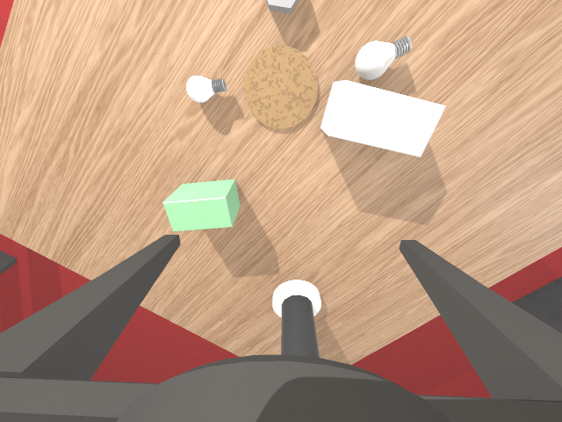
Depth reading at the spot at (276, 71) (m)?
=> I'd estimate 0.273 metres.
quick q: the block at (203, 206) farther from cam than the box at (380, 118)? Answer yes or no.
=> yes
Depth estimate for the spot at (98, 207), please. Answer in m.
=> Close to 0.360 metres.
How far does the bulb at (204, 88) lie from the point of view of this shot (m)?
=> The camera is 0.263 metres from the bulb at (204, 88).
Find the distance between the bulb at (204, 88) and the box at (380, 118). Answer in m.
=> About 0.195 metres apart.
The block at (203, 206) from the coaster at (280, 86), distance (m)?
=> That's roughly 0.171 metres.
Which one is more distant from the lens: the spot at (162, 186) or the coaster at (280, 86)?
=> It would be the spot at (162, 186).
